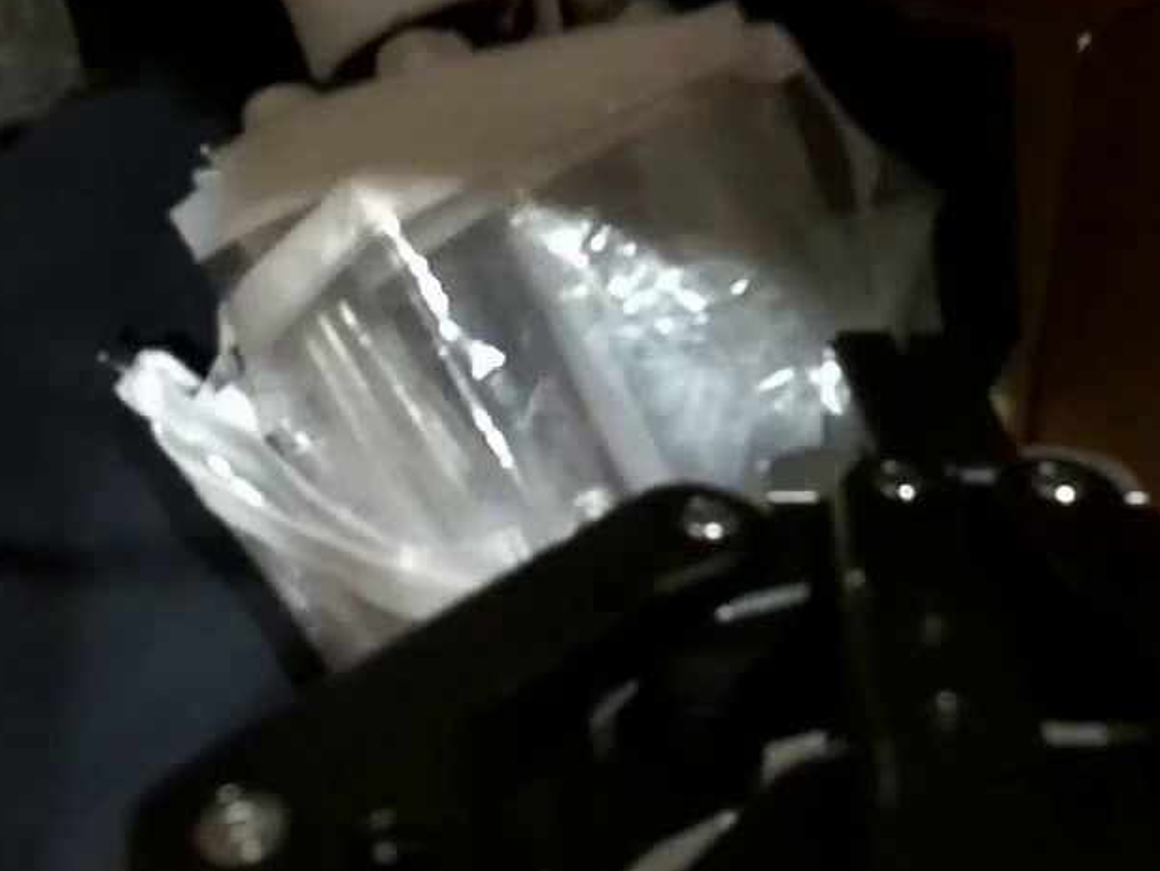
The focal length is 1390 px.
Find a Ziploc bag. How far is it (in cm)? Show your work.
Pixel: (548, 244)
Opposite edges: (167, 450), (872, 148)
Span in pixels = sqrt((872 - 167)**2 + (450 - 148)**2) = 767 px
Actual span ~ 11.4 cm
Distance = focal length * actual span / span in pixels = 1390 * 11.4 / 767 = 20.7 cm
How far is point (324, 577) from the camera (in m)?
0.204
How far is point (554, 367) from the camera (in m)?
0.198
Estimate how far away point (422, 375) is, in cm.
20.0
